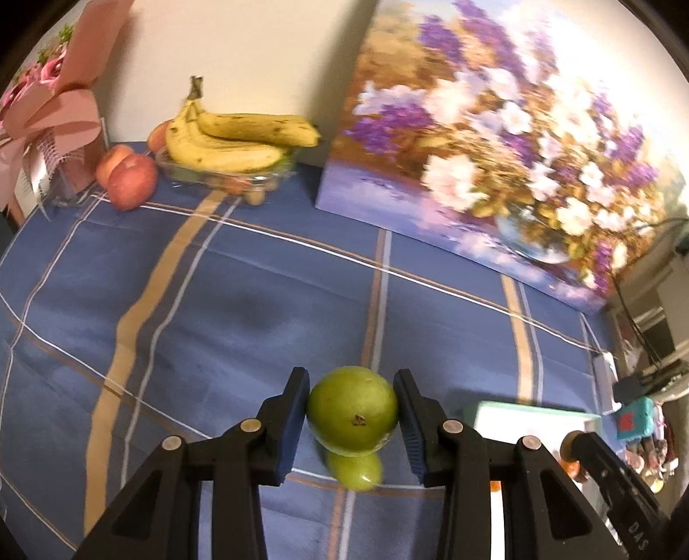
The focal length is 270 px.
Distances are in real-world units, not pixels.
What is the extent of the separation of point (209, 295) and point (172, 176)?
7.59 inches

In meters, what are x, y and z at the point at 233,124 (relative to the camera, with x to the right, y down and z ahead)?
(-0.137, -0.196, 0.276)

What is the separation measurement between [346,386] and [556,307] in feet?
1.546

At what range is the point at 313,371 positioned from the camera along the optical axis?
22.4 centimetres

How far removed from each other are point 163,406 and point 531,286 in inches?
20.25

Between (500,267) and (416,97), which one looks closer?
(416,97)

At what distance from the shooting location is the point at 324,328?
249mm

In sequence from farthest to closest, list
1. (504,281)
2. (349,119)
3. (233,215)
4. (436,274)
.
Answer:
1. (504,281)
2. (436,274)
3. (233,215)
4. (349,119)

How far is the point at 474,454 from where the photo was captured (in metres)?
0.052

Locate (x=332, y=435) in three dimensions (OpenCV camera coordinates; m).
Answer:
(-0.004, 0.053, 0.081)

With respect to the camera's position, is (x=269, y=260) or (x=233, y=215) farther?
(x=233, y=215)

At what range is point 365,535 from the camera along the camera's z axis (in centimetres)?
14.9

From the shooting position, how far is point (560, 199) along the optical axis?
0.271 meters

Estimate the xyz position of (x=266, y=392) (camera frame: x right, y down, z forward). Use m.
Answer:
(-0.065, 0.093, 0.204)

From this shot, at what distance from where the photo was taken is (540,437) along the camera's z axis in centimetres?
22.7

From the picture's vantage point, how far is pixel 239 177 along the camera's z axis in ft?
0.956

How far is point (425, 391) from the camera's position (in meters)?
0.236

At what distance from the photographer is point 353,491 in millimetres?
172

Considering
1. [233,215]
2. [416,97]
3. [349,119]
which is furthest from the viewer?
[233,215]

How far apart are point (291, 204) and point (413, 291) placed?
0.613 ft

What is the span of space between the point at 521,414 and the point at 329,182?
0.358 meters

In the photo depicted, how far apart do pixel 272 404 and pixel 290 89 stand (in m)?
0.375

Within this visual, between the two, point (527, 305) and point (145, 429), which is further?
point (527, 305)
